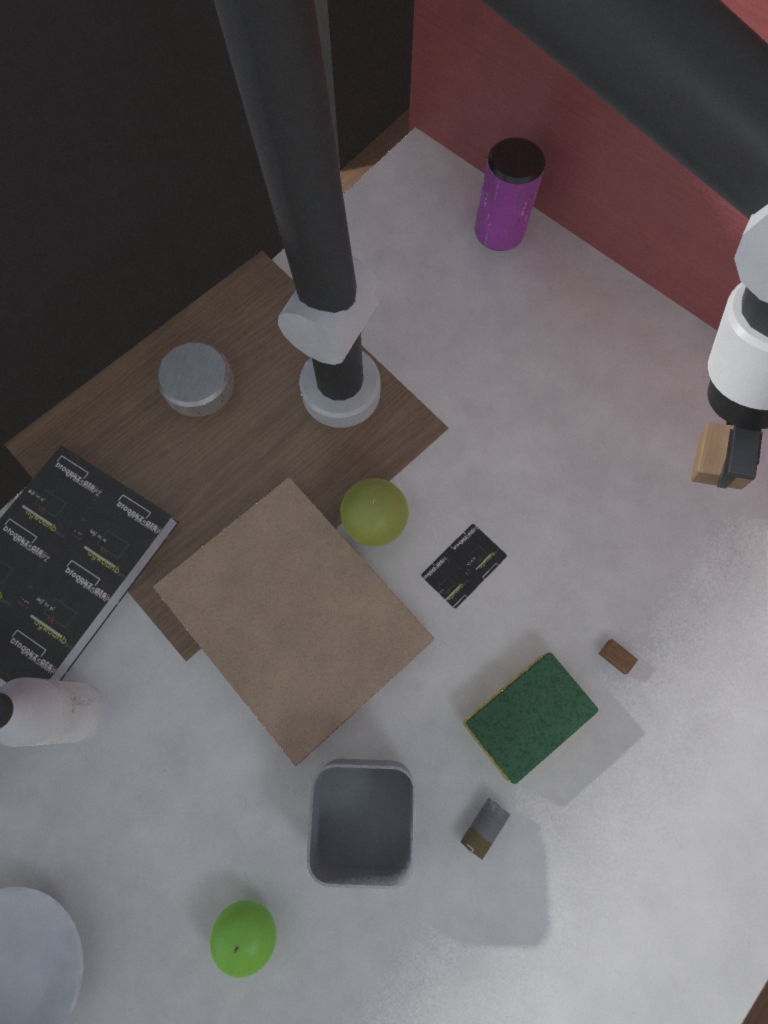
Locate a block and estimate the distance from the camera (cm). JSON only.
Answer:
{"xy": [618, 656], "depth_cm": 70.2}

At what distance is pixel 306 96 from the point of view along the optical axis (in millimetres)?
404

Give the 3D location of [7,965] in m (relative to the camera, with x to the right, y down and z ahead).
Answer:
(-0.354, 0.426, 0.627)

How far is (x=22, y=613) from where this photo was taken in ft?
2.292

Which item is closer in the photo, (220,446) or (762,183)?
(762,183)

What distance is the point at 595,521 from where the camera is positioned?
29.94 inches

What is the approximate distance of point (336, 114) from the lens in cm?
159.2

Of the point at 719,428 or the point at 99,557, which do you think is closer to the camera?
the point at 719,428

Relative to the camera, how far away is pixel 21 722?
21.91 inches

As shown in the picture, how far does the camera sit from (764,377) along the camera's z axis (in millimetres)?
405

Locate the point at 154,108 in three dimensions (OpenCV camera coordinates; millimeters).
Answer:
(-340, -597, 987)

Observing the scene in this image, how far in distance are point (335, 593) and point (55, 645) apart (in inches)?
11.53

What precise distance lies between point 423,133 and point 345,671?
0.734 meters

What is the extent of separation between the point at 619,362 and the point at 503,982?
0.679 metres

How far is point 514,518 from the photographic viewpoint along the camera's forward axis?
0.761 meters

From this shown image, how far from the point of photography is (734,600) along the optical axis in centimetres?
73.4

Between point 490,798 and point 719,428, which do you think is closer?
point 719,428

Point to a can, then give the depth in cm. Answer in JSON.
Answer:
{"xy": [195, 379], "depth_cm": 77.0}

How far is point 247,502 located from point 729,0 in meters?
0.643
